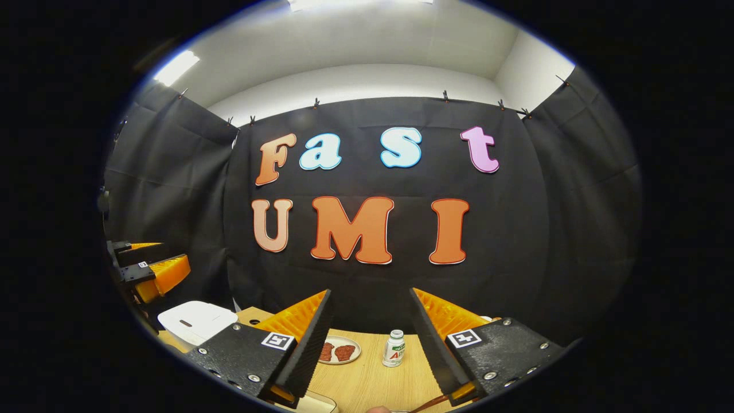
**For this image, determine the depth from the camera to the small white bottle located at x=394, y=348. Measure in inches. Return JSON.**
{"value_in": 14.7}

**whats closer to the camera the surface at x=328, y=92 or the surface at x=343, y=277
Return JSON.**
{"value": "surface at x=343, y=277"}

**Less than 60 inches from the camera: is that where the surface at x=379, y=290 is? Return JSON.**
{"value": true}

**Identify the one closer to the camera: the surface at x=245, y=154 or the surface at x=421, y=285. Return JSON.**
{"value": "surface at x=421, y=285"}

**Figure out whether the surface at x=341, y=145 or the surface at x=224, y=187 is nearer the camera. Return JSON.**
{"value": "surface at x=341, y=145"}

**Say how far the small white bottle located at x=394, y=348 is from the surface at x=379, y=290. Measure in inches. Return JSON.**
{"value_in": 14.1}

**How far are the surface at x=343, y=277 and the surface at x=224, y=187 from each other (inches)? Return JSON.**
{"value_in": 42.9}

